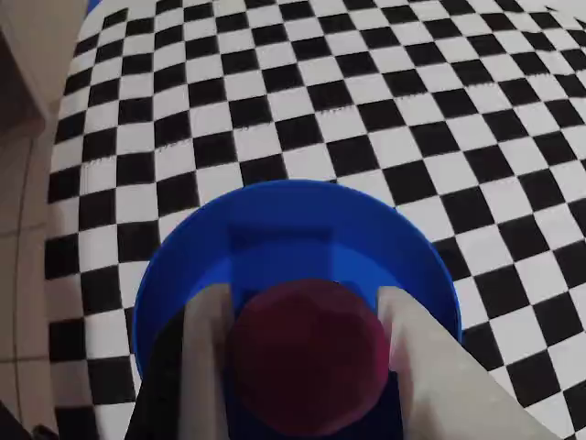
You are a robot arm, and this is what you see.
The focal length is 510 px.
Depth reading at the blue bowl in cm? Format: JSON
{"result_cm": 19.6}

